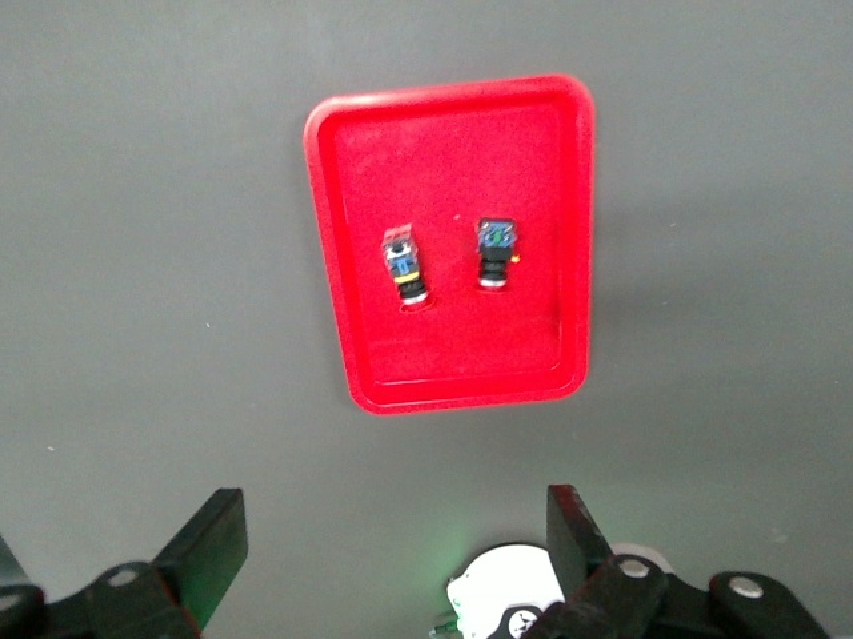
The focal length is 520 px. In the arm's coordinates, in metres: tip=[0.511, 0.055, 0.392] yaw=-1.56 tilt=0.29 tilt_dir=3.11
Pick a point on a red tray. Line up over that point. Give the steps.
Red tray: pixel (448, 147)
Where the gripper would land: (423, 244)
Offset right in the image ≈ 0.026 m
Offset up in the image ≈ 0.097 m
Image right, in the arm's axes = (cos(yaw), sin(yaw)) = (cos(-1.56), sin(-1.56)) = (0.011, -1.000)
Image up, in the arm's axes = (-sin(yaw), cos(yaw)) = (1.000, 0.011)
Move = offset right · image right + offset up · image up = 0.026 · (0.011, -1.000) + 0.097 · (1.000, 0.011) = (0.097, -0.025) m
New position = tip + move = (0.511, 0.055) + (0.097, -0.025) = (0.608, 0.030) m
Distance to move = √(0.097² + (-0.025)²) = 0.100 m
Lined up to begin with (within 0.02 m)? 0.100 ≥ 0.02, so no
